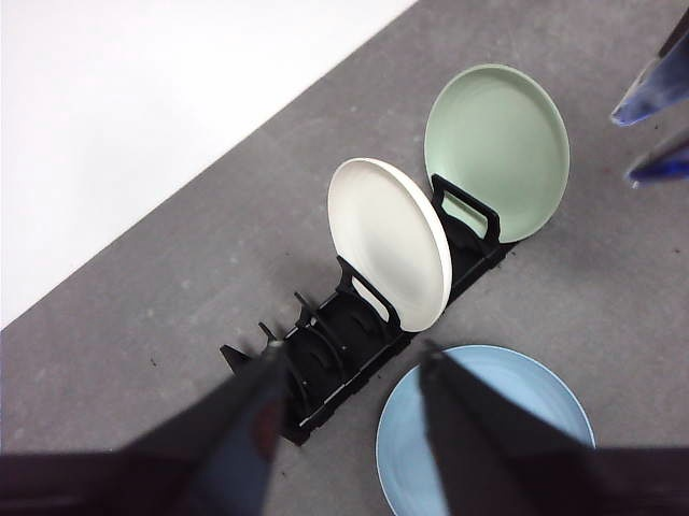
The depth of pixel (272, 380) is 0.11 m.
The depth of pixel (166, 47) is 0.73 m.
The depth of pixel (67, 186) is 0.76 m.
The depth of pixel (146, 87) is 0.75 m.
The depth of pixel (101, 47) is 0.69 m.
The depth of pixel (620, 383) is 0.48 m.
